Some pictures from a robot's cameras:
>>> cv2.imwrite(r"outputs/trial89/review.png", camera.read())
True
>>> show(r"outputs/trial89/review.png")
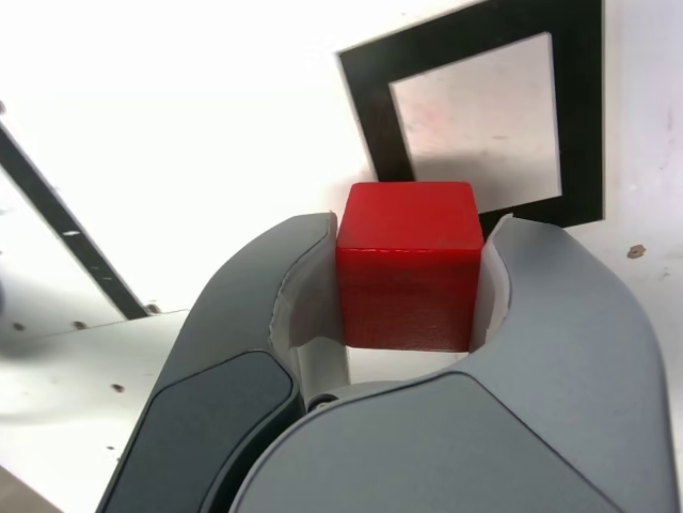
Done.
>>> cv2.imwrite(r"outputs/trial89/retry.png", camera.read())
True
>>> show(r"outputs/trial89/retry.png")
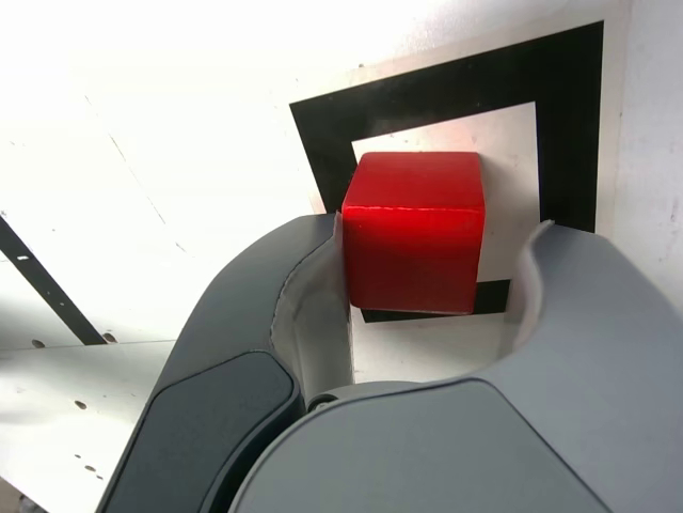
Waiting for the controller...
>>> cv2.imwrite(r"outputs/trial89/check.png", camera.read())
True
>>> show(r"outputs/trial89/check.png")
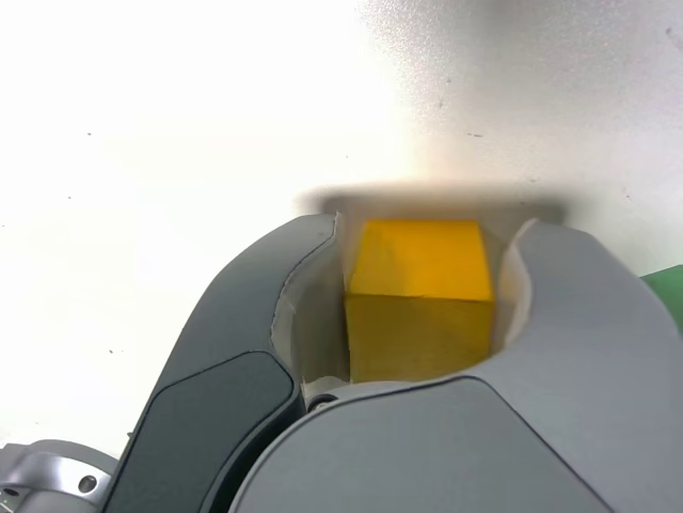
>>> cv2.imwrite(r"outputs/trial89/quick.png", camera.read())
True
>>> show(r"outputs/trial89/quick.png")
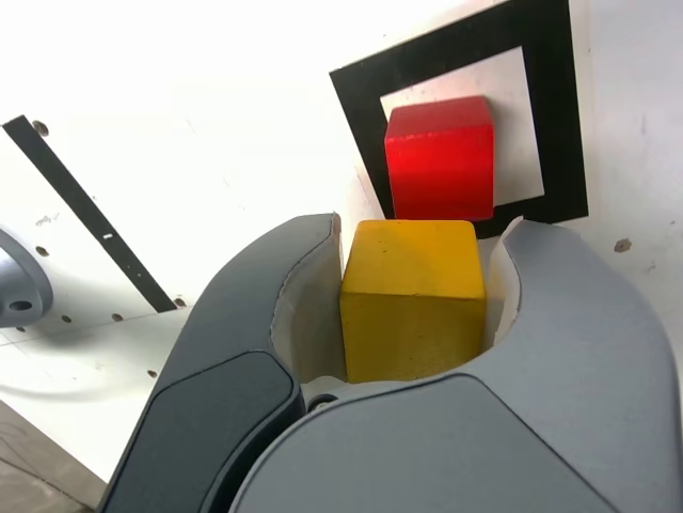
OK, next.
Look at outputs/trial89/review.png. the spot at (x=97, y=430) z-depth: 36.8 cm
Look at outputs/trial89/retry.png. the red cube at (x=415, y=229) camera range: 11.9 cm
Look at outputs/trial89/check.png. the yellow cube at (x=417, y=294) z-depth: 11.2 cm
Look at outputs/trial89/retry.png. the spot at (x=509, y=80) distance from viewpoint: 12.9 cm
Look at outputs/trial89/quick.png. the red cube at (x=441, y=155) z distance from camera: 15.9 cm
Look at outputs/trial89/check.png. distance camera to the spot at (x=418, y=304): 11.2 cm
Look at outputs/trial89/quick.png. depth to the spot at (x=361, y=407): 6.0 cm
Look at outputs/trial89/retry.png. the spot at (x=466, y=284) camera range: 12.3 cm
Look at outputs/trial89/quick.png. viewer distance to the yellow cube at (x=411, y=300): 11.0 cm
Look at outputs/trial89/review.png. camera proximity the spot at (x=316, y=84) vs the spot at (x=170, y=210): the spot at (x=316, y=84)
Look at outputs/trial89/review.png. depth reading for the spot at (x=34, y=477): 44.3 cm
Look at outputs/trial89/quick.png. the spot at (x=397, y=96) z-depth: 18.9 cm
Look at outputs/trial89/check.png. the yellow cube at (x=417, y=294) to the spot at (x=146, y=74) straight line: 10.7 cm
